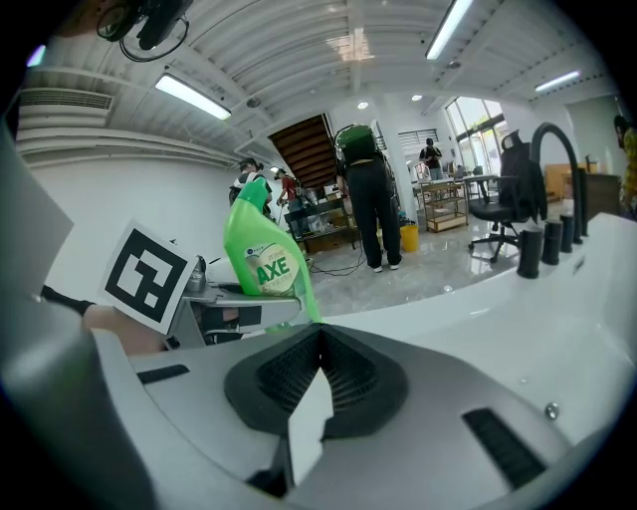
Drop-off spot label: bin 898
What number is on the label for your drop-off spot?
Bin 898
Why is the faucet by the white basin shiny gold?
It isn't gold; the faucet is black.
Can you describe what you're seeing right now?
A wide-angle view over a gripper shows a green AXE spray bottle, a black-and-white square marker and a white basin with a black faucet, with several people in a bright workshop-like room behind.
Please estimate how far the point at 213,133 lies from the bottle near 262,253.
3.55 metres
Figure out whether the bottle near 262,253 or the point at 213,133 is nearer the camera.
the bottle near 262,253
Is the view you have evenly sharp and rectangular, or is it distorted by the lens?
Distorted, with a fisheye look and dark corners.
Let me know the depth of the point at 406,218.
2.35 metres
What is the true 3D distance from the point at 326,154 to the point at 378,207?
3.17 metres
